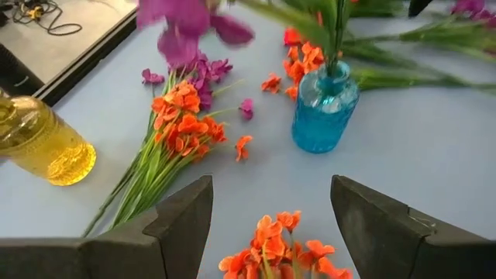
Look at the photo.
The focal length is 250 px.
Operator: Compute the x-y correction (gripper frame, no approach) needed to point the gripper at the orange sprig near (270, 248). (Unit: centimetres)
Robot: Go 0.9 cm to the right and 12.1 cm down.
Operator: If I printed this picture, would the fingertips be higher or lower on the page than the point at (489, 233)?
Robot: The fingertips are higher in the picture.
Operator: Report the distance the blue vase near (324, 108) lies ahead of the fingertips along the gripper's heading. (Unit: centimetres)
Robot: 15.1 cm or so.
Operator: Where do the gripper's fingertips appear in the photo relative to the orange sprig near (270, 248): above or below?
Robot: The gripper's fingertips appear above the orange sprig near (270, 248) in the photo.
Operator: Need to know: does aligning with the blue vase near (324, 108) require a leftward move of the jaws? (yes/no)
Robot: no
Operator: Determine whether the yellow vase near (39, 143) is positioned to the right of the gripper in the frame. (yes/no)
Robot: no
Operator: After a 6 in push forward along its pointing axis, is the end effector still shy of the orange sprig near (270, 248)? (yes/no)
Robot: no
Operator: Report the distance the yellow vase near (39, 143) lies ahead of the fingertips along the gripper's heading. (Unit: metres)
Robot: It's 0.142 m.
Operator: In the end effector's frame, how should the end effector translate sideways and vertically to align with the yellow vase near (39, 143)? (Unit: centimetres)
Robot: The in-plane displacement from the gripper axis to the yellow vase near (39, 143) amounts to 22.8 cm to the left and 3.4 cm down.
